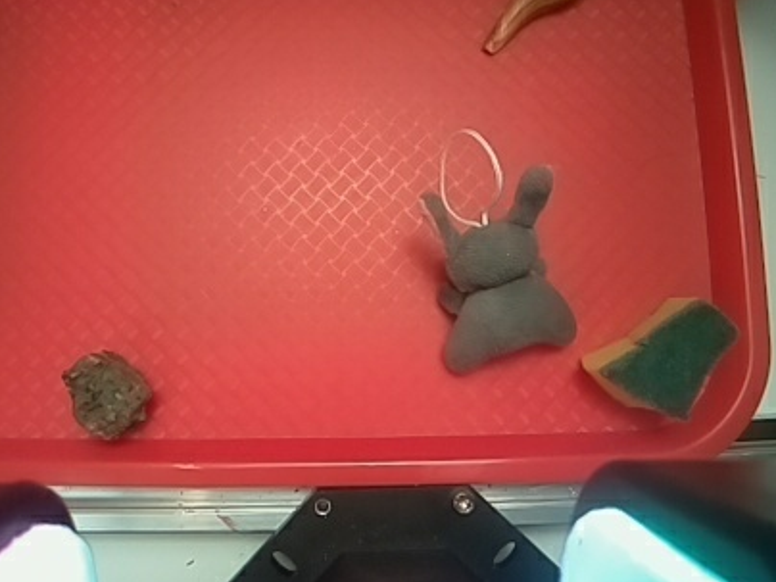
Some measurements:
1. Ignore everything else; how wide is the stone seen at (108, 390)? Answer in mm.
Around 32 millimetres, I'd say.
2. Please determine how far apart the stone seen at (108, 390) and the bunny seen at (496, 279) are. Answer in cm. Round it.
I'd say 16 centimetres.
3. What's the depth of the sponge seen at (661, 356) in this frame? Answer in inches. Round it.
The depth is 10 inches.
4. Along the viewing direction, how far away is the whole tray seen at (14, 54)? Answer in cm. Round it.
Close to 30 centimetres.
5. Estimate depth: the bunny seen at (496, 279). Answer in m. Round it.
Somewhere near 0.24 metres.
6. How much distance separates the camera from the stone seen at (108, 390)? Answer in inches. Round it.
The depth is 10 inches.
